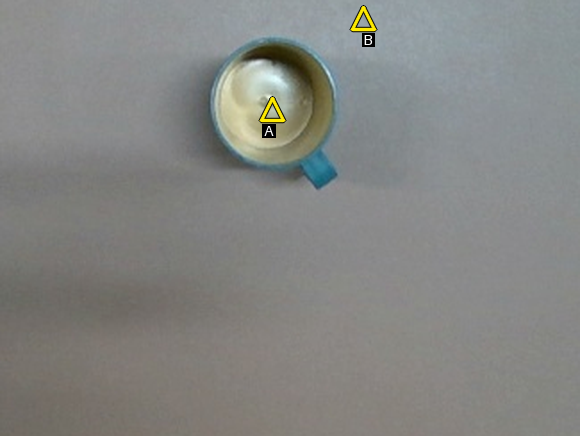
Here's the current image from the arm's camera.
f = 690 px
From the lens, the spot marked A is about fifty-four centimetres away.
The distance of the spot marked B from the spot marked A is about ten centimetres.
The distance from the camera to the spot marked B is fifty-three centimetres.
